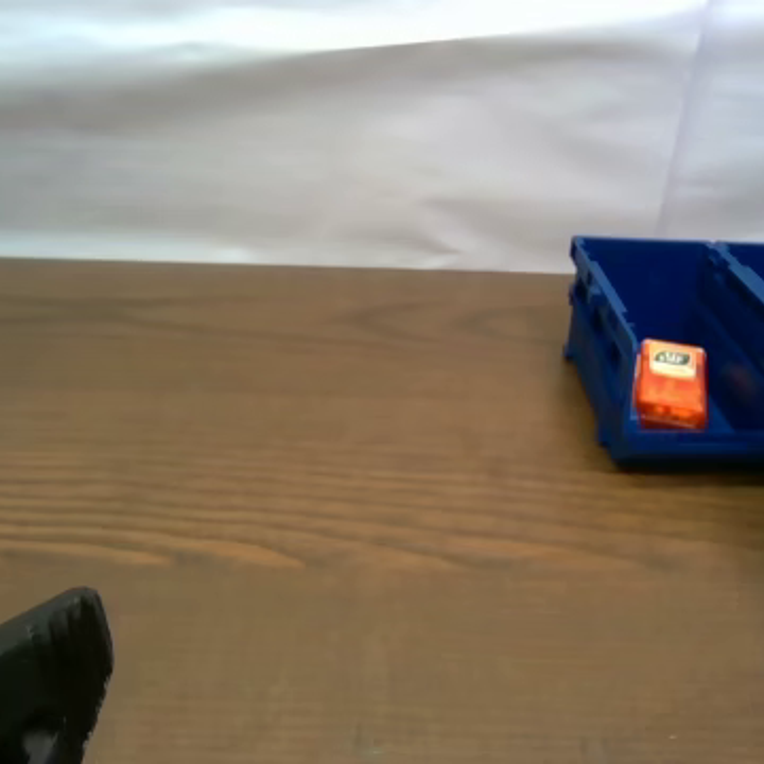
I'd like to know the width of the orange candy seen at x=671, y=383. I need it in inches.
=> approx. 1.6 in
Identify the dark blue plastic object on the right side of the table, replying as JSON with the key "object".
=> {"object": "bin"}
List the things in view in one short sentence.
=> A wooden table holds a blue bin with a small orange candy box in it, with a white sheet behind and a black gripper finger at the lower left.
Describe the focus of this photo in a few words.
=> Soft and slightly blurry.
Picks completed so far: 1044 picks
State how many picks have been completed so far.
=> 1044 picks
